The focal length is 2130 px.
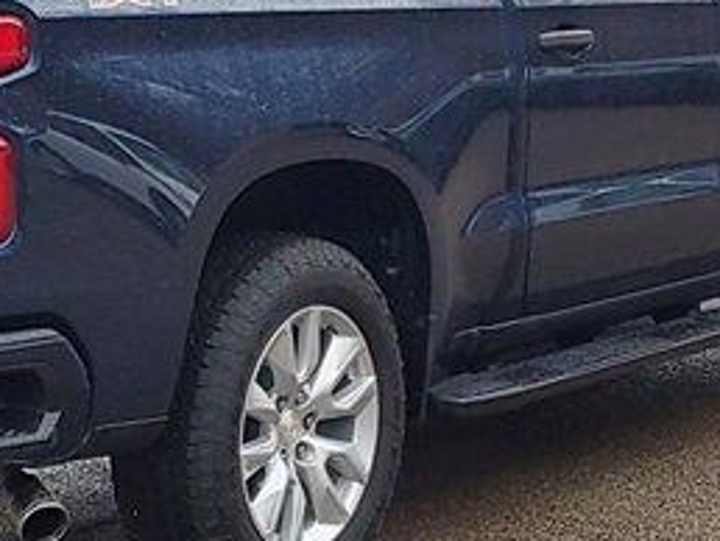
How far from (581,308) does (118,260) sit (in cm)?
188

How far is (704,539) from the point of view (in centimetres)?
553

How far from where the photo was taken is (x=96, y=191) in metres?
4.17

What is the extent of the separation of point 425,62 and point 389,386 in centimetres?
76

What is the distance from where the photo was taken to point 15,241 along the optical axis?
13.2ft

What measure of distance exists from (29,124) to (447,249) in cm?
144

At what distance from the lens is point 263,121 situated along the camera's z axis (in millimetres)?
4549

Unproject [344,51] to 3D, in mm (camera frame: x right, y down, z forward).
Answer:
(-34, -492, 4783)

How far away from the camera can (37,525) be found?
14.2ft

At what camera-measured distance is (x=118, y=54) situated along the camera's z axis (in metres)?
4.21

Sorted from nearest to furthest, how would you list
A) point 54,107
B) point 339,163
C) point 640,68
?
point 54,107, point 339,163, point 640,68

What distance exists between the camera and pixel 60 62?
4.07m

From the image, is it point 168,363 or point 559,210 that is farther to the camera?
point 559,210

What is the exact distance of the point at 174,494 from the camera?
4.51m

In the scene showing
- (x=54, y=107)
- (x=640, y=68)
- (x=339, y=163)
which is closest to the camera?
(x=54, y=107)

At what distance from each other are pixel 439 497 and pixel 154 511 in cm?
149

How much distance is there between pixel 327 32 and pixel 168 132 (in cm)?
58

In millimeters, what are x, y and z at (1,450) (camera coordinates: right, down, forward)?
(-688, 347, 4071)

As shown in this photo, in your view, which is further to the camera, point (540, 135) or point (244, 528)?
point (540, 135)

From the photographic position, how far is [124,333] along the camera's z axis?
427cm

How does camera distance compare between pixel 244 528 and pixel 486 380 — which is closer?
pixel 244 528

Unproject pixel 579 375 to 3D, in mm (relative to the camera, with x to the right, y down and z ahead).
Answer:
(561, 268, 5588)

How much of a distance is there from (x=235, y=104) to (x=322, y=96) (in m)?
0.29
